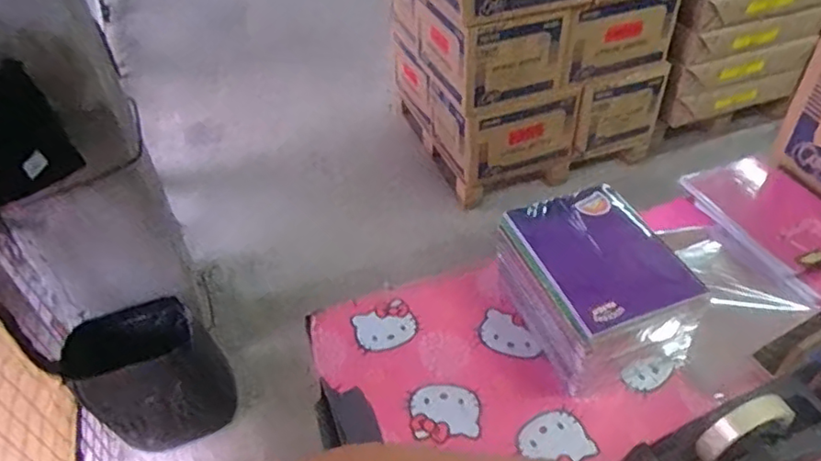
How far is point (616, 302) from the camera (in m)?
0.676
